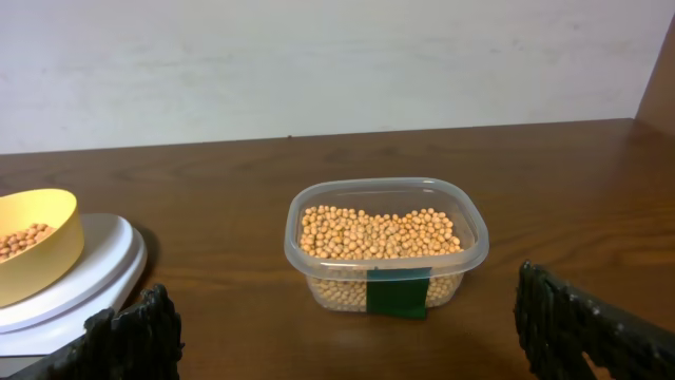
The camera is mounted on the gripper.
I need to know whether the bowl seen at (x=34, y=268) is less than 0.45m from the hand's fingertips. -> Yes.
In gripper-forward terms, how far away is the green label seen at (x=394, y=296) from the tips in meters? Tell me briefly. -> The green label seen at (x=394, y=296): 0.135m.
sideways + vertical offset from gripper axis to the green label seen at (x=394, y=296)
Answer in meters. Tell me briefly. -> You'd move 0.046m right and 0.114m down.
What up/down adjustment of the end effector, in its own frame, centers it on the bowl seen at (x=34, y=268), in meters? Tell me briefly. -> Move the gripper 0.092m down.
